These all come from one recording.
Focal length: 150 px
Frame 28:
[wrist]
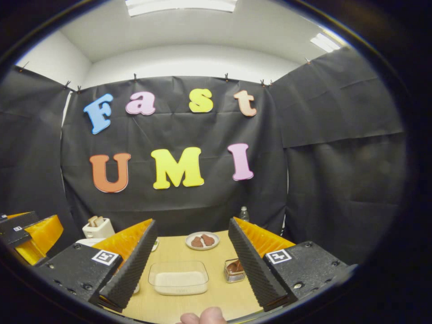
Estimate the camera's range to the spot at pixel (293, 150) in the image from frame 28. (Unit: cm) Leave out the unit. 114.8
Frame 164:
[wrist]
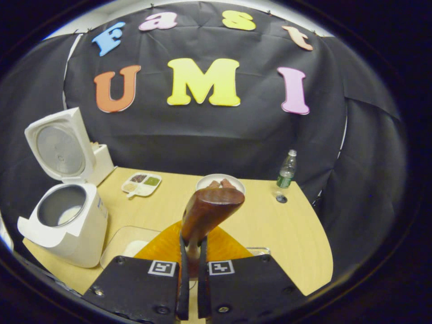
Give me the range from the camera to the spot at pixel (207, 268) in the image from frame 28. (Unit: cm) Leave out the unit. 49.1
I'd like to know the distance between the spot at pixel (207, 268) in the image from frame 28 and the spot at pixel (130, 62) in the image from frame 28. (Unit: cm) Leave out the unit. 215.7
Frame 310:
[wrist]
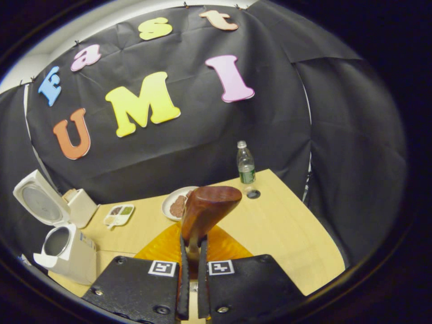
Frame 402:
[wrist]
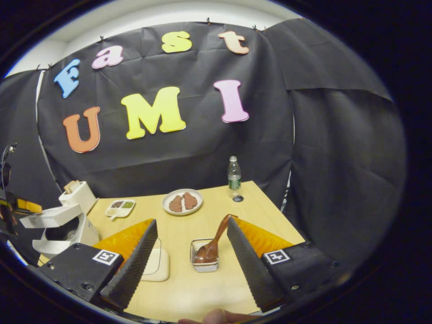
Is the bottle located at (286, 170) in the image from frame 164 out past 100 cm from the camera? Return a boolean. false
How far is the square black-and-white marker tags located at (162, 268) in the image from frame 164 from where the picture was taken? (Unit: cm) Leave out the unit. 5.3
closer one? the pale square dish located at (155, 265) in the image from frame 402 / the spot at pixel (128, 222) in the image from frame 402 pale square dish located at (155, 265) in the image from frame 402
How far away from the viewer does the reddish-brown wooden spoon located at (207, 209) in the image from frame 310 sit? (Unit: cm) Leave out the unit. 7.4
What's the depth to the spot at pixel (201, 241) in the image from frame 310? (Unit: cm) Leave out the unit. 9.4
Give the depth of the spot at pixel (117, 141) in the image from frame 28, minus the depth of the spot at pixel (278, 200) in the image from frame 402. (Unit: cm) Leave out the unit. -26.1
